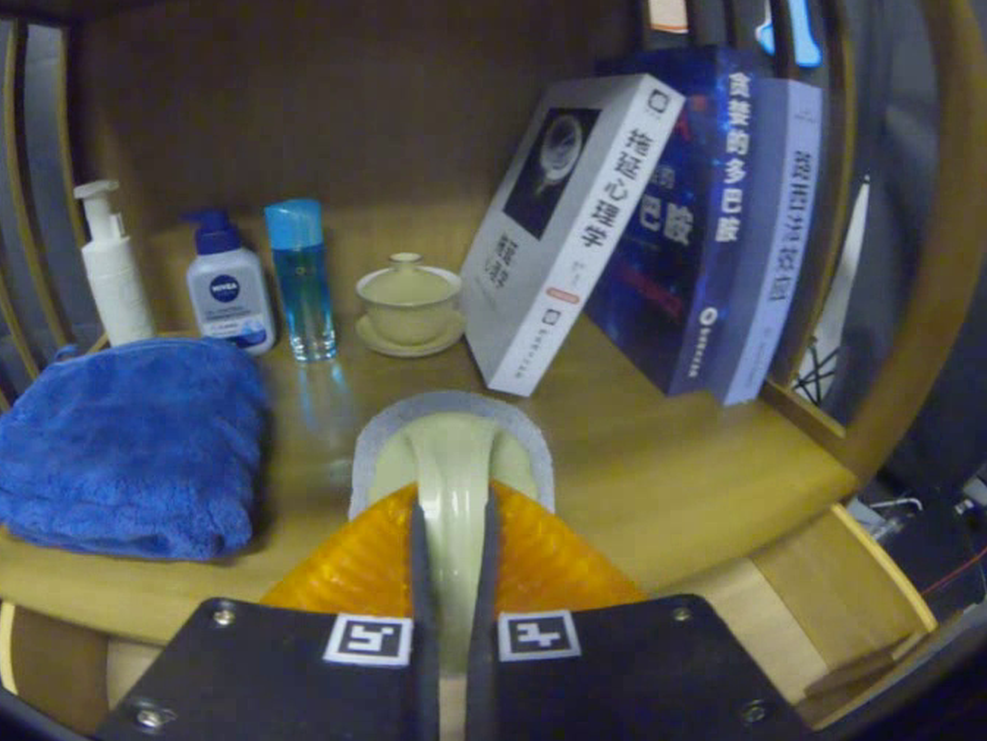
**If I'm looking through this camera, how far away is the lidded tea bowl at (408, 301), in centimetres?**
around 34.5 centimetres

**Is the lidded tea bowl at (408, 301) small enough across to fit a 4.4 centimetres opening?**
no

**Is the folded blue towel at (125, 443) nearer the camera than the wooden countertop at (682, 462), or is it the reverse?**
the folded blue towel

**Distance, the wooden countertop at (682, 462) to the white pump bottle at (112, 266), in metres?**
around 0.429 metres

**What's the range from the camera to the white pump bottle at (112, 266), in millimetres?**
around 301 millimetres

